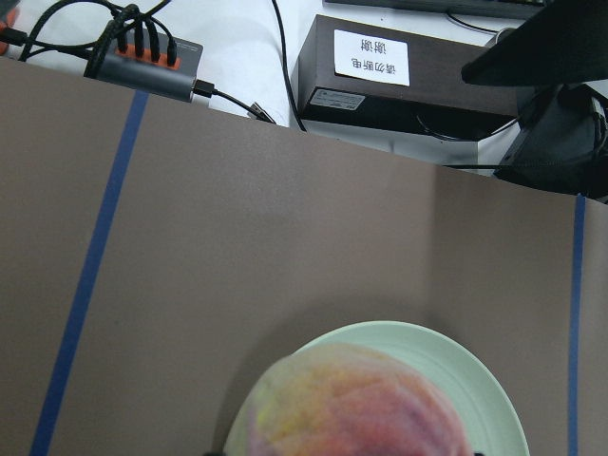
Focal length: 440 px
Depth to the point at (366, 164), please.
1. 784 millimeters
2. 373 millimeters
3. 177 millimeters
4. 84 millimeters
2
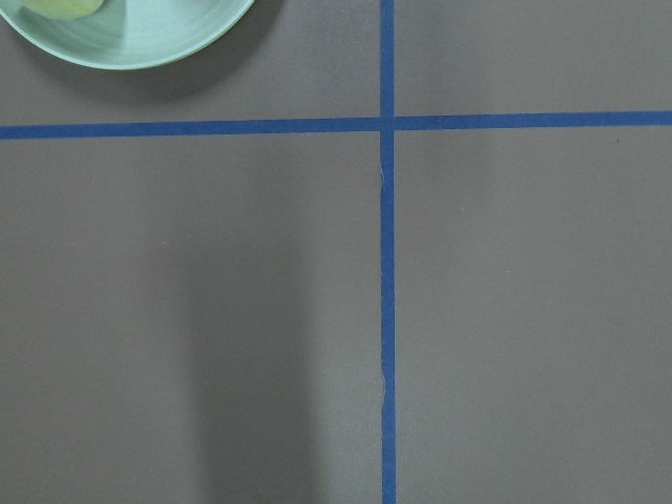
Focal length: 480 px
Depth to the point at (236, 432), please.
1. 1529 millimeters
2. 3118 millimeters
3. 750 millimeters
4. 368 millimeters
4
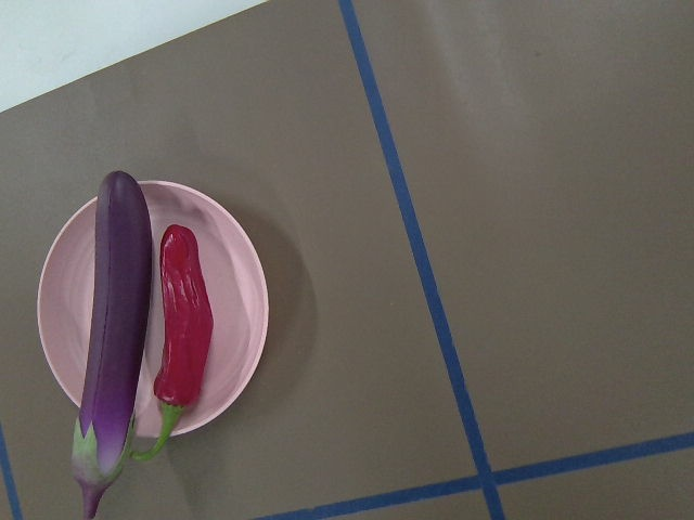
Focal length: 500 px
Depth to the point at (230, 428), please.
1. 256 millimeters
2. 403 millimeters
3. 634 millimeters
2
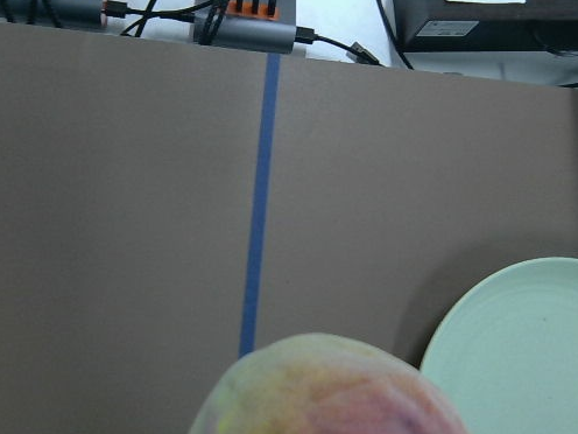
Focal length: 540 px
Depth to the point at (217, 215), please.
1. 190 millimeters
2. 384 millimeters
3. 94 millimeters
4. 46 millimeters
2
